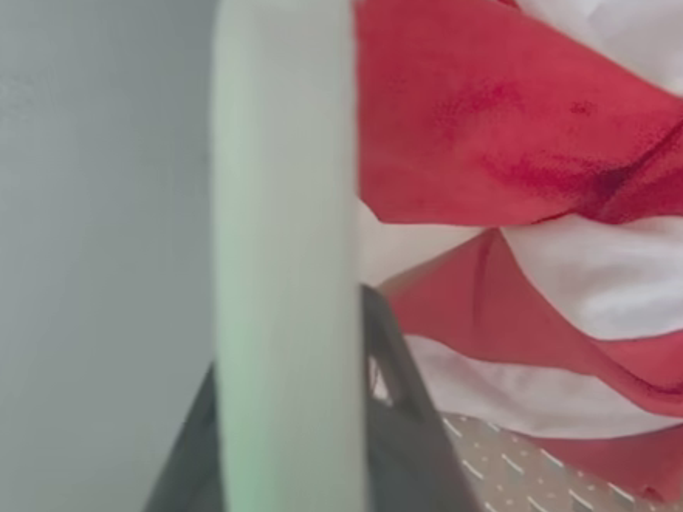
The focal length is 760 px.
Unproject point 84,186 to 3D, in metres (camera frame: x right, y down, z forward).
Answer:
(-0.074, -0.020, 0.216)

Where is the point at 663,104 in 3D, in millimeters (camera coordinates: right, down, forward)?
(72, -34, 172)

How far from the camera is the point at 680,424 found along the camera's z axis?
21.0 centimetres

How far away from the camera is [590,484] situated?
22.0 centimetres

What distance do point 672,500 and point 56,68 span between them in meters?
0.208

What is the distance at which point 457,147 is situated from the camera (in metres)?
0.183

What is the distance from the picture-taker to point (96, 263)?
0.733ft

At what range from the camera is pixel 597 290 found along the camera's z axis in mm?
180

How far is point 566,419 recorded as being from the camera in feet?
0.718

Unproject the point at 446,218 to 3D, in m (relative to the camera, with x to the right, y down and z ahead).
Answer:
(0.026, -0.010, 0.194)

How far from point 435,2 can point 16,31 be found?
11.0 centimetres

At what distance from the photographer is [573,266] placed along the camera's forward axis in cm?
18.2

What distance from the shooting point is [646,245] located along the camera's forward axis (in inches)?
6.74

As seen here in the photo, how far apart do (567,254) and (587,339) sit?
0.022m

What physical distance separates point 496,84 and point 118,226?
0.115 metres

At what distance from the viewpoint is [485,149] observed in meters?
0.182
